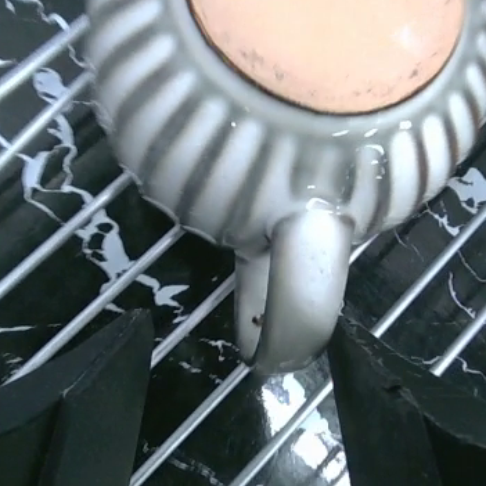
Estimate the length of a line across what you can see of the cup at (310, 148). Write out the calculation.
Actual size ≈ 7.9 cm
Endpoints: (114, 148), (470, 148)
Size in the image = 470 - 114 = 356 px
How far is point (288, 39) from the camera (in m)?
0.101
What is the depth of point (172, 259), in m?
0.215
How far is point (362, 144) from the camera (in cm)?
10.3
